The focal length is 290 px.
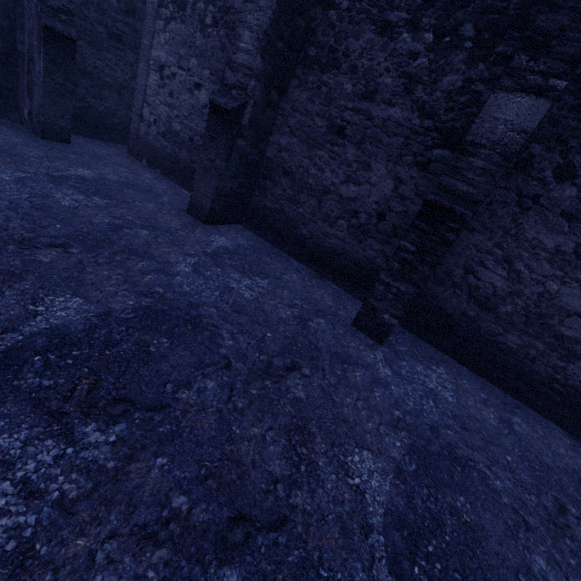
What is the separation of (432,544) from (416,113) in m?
5.65

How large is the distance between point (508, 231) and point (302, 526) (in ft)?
16.0

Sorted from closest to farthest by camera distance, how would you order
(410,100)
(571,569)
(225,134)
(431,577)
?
(431,577), (571,569), (410,100), (225,134)

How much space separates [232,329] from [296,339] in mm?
888

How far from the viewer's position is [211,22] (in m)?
6.39

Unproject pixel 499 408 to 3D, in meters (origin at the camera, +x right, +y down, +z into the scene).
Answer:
(3.24, 1.84, 4.50)

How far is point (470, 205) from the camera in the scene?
380 cm

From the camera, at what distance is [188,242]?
5211mm

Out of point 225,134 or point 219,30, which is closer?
point 225,134

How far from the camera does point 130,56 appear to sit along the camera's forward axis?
8.29 metres

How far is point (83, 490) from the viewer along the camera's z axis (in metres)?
1.77

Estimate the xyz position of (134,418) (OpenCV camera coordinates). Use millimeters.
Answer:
(-1206, 995, 2250)

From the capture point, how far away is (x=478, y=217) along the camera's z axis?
185 inches

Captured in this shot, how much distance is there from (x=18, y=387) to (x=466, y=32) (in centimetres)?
681

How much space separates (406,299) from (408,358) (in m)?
1.08

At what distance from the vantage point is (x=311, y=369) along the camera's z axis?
3.56m

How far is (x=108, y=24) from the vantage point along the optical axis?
297 inches

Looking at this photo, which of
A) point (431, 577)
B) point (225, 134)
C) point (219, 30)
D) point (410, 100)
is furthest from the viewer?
point (219, 30)

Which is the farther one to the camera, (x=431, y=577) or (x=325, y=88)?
(x=325, y=88)

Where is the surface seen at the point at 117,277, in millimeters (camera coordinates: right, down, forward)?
(-2157, -164, 3623)

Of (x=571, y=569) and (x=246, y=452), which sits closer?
(x=246, y=452)

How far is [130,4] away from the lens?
7.68 metres

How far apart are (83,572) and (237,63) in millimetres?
6580
